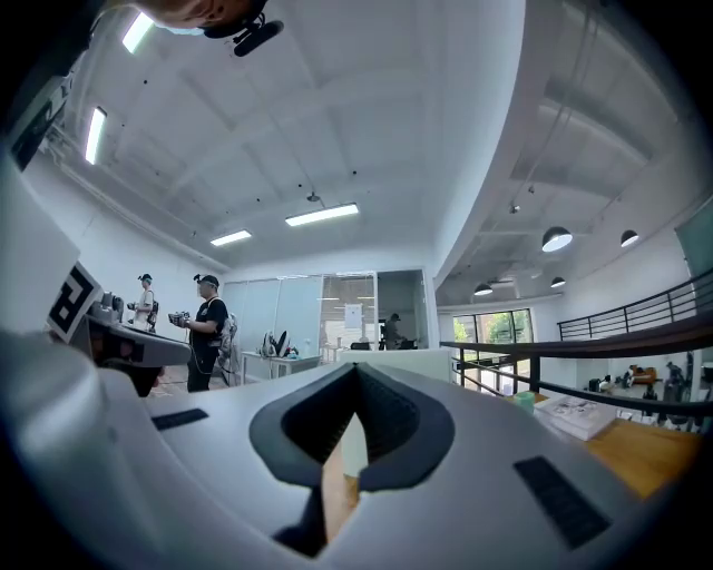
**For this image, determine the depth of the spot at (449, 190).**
69.0in.

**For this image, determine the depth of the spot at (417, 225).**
130.5in.

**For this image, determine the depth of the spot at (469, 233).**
62.1in.

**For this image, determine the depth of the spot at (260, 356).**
82.1in.

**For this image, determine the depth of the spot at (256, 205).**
124.8in.

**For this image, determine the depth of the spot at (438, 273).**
105.5in.

